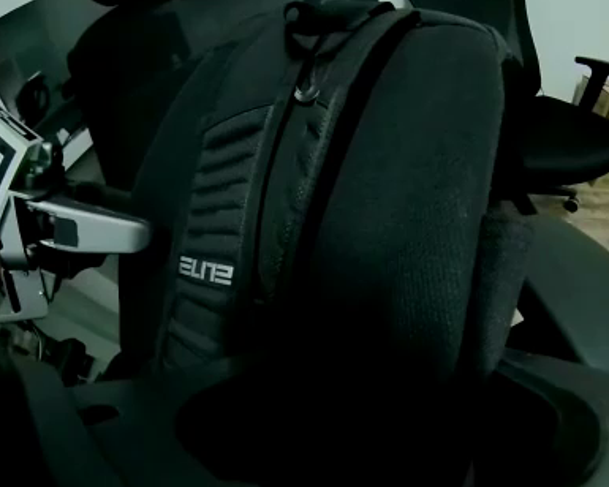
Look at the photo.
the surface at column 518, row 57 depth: 53.3 centimetres.
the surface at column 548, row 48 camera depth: 50.3 centimetres.
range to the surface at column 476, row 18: 52.3 centimetres.
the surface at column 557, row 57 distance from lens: 50.5 centimetres.
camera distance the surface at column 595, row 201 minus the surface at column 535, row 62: 10.6 centimetres.
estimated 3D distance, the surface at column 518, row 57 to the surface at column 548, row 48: 28.8 centimetres.
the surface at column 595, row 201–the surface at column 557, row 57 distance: 76.9 centimetres.
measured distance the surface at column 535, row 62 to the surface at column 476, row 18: 31.5 centimetres.
